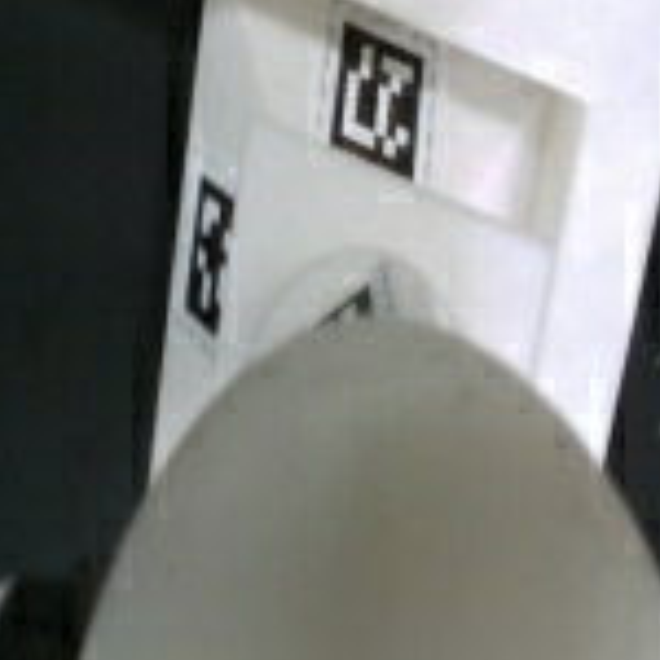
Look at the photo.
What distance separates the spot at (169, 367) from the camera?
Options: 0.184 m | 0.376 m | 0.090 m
0.184 m
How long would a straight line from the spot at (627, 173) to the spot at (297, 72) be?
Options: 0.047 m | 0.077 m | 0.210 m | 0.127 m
0.077 m
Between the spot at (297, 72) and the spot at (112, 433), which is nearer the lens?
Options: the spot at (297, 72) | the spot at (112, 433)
the spot at (297, 72)
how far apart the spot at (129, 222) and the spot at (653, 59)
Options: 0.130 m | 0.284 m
0.130 m
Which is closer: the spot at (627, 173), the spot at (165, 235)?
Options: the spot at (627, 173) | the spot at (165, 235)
the spot at (627, 173)
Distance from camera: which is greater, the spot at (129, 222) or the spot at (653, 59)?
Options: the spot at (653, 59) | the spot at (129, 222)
the spot at (129, 222)
